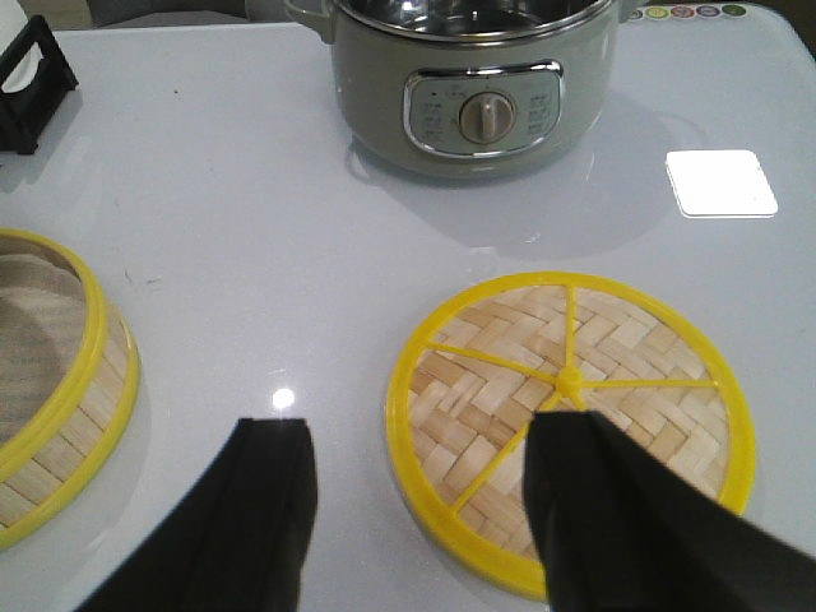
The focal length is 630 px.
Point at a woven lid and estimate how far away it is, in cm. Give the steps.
Location: (523, 344)
Endpoints: (403, 488), (716, 351)
Apparent size = √((716 - 403)² + (488 - 351)²) = 342 px
Real size ≈ 22.2 cm
Depth = focal length × real size / apparent size = 630 × 22.2 / 342 = 40.9 cm
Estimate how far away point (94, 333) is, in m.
0.389
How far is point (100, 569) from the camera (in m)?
0.363
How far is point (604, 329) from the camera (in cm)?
41.3
